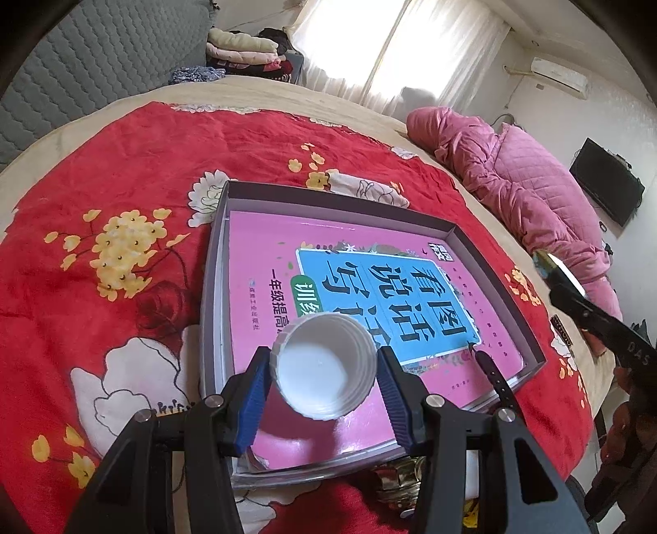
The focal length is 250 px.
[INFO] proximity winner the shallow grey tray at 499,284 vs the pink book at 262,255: the pink book
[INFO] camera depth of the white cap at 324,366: 12 centimetres
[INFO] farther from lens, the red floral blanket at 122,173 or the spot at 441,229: the spot at 441,229
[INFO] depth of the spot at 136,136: 26 centimetres
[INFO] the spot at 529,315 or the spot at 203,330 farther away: the spot at 529,315
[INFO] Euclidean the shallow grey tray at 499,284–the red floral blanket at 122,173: 47 centimetres
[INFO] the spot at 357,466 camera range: 9 centimetres
